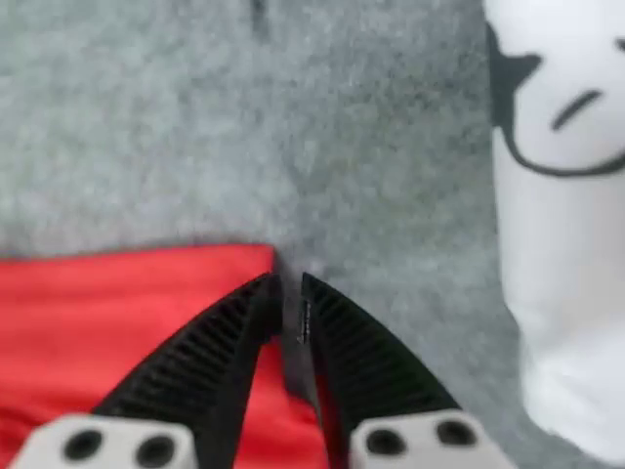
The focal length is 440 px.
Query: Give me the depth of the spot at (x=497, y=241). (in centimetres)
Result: ~12.1 cm
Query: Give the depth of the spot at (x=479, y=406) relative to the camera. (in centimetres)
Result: ~14.4 cm
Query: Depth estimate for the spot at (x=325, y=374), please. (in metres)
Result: ~0.094 m
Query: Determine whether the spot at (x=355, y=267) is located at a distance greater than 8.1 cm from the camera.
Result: Yes
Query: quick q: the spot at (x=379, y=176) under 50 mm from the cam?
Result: No
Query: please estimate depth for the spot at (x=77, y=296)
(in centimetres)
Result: ~13.3 cm
